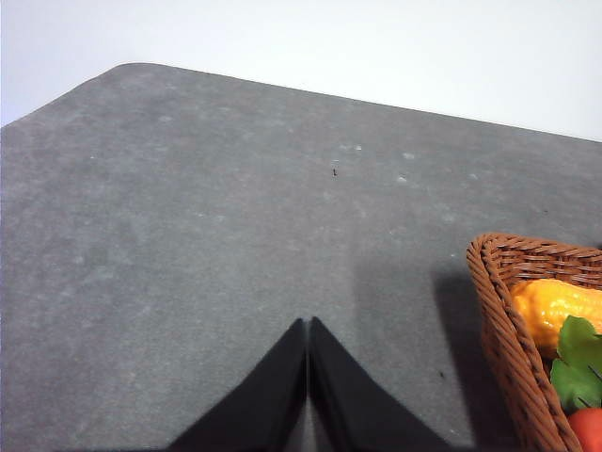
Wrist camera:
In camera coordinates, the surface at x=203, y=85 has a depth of 0.67 m.
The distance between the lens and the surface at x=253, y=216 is 0.39 m.
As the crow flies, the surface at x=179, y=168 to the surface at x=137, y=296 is 0.19 m.
